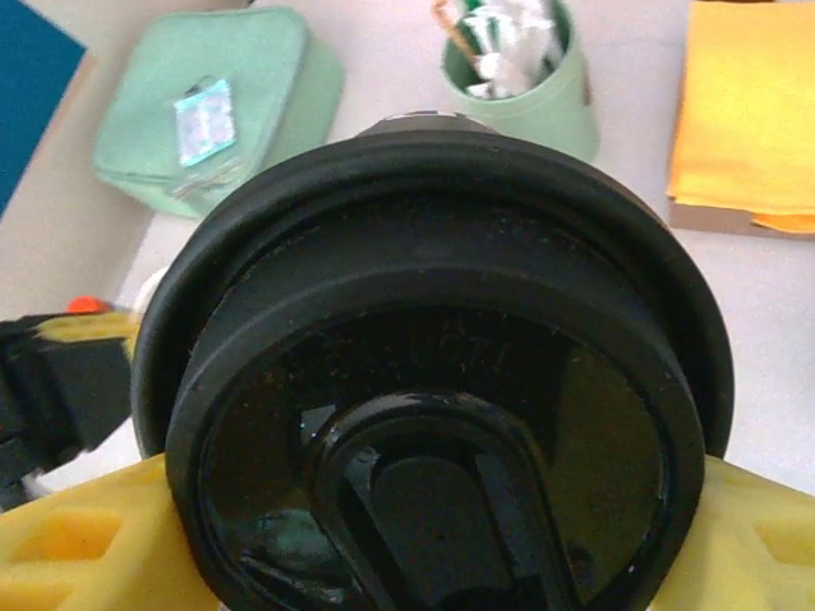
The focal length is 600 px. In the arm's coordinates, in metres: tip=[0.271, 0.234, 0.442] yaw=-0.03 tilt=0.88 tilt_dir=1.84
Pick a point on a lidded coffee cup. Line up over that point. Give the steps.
Lidded coffee cup: at (434, 318)
Spot straight below the gripper: (437, 485)
Offset right in the image ≈ 0.010 m
Offset up in the image ≈ 0.018 m
Image right, in the arm's axes = (cos(yaw), sin(yaw)) = (cos(-0.03), sin(-0.03)) = (1.000, -0.030)
Image up, in the arm's axes = (-sin(yaw), cos(yaw)) = (0.030, 1.000)
Move = offset right × image right + offset up × image up = 0.010 × (1.000, -0.030) + 0.018 × (0.030, 1.000) = (0.011, 0.018) m
Target = tip + move = (0.271, 0.234) + (0.011, 0.018) = (0.282, 0.252) m
Length of the move = √(0.011² + 0.018²) = 0.021 m
Lined up already (within 0.02 m)? 0.021 ≥ 0.02, so no
